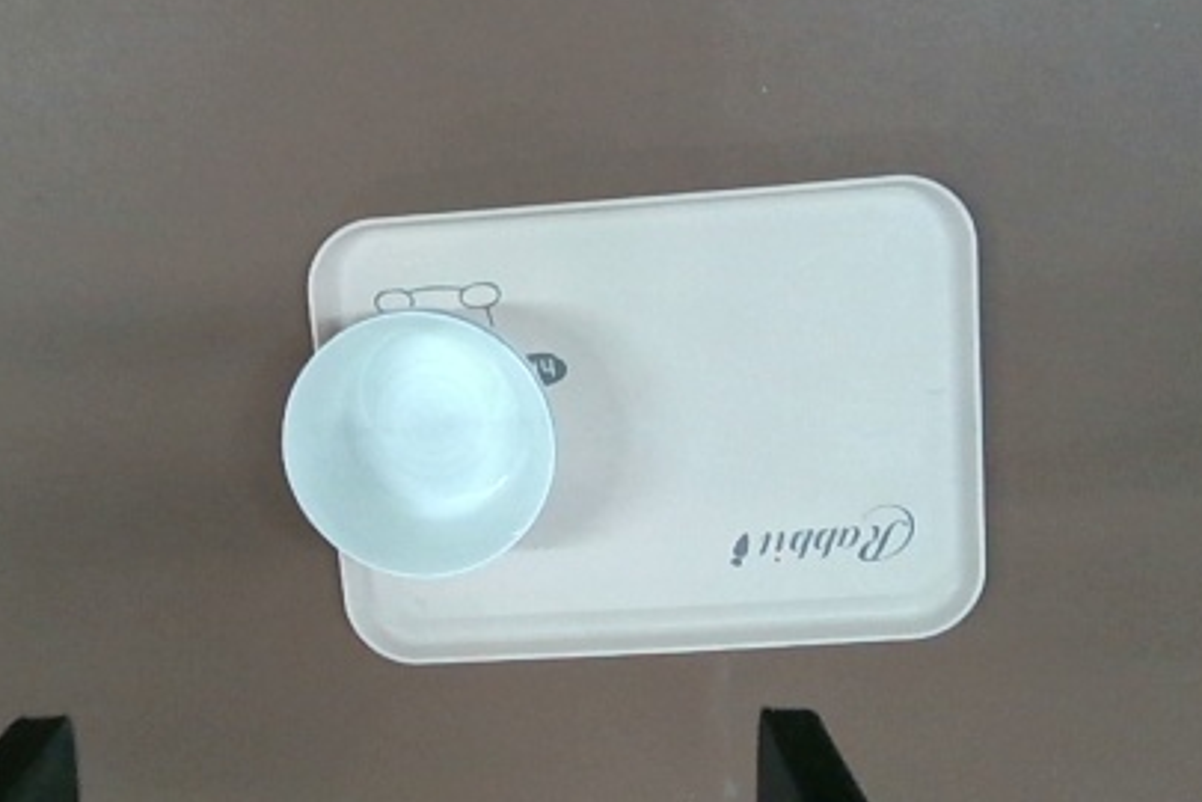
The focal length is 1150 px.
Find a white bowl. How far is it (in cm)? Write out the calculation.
Position in the image: (416, 420)
Opposite edges: (283, 442), (553, 442)
Size in pixels = 553 - 283 = 270 px
Actual size ≈ 12.0 cm
Depth = focal length · actual size / size in pixels = 1150 · 12.0 / 270 = 51.1 cm
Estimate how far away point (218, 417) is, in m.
0.568
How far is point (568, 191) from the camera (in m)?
0.536
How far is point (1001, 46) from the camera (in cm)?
50.8
